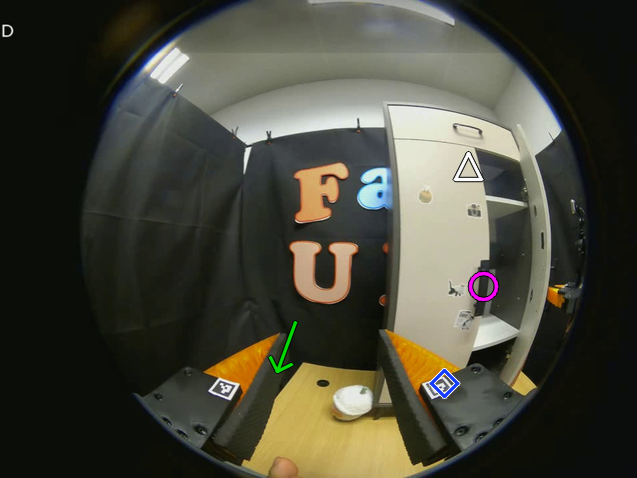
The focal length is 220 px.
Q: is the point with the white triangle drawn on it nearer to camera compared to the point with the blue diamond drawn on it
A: No.
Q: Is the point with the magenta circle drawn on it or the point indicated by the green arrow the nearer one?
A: point indicated by the green arrow
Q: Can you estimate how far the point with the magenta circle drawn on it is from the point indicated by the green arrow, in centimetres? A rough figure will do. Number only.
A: 50
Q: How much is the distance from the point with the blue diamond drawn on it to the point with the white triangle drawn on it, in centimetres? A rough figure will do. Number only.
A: 56
